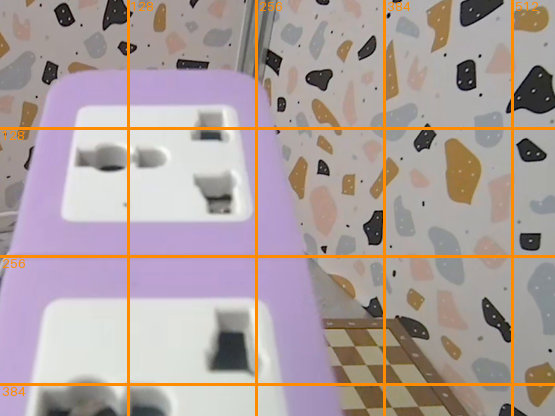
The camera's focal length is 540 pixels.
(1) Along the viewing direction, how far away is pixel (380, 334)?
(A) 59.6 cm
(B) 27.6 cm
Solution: (A) 59.6 cm
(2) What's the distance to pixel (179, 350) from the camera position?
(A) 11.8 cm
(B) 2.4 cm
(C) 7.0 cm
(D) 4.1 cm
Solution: (C) 7.0 cm
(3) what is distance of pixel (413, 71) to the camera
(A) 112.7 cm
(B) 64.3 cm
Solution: (B) 64.3 cm
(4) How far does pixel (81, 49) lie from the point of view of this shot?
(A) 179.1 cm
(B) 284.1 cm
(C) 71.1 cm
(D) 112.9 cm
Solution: (C) 71.1 cm
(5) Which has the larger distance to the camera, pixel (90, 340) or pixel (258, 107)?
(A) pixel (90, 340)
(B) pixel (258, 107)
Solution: (B) pixel (258, 107)
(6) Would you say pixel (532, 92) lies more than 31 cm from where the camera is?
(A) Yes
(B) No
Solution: (A) Yes
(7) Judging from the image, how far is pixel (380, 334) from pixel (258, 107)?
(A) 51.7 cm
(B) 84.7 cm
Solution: (A) 51.7 cm
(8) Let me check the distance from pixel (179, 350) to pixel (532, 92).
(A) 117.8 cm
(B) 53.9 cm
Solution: (B) 53.9 cm
